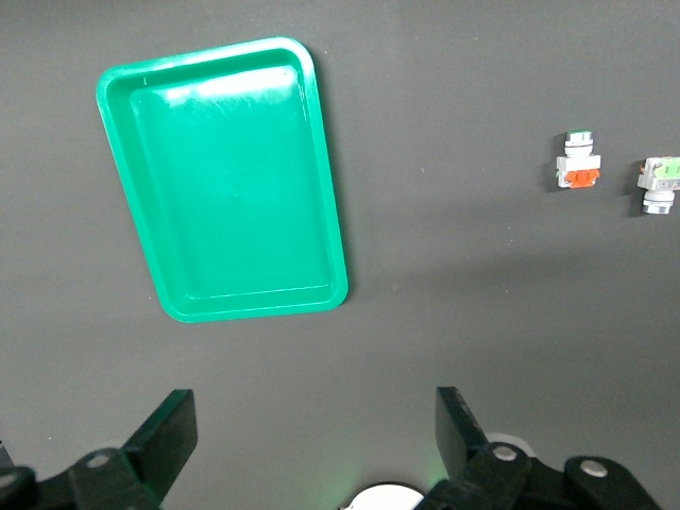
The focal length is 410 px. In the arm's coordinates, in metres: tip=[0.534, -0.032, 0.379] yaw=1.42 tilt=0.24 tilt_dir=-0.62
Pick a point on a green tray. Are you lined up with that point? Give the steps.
Green tray: pixel (216, 130)
Going straight down, the gripper lands at: (368, 217)
Error right in the picture ≈ -0.189 m
Error up in the picture ≈ 0.111 m
Picture right, in the arm's axes = (cos(yaw), sin(yaw)) = (cos(1.42), sin(1.42)) = (0.150, 0.989)
Picture up, in the arm's axes = (-sin(yaw), cos(yaw)) = (-0.989, 0.150)
Move = error right × picture right + error up × picture up = -0.189 × (0.150, 0.989) + 0.111 × (-0.989, 0.150) = (-0.138, -0.170) m
Goal = tip + move = (0.534, -0.032) + (-0.138, -0.170) = (0.396, -0.202) m
Length of the move = √((-0.138)² + (-0.170)²) = 0.219 m
Lined up (within 0.02 m)? 0.219 ≥ 0.02, so no
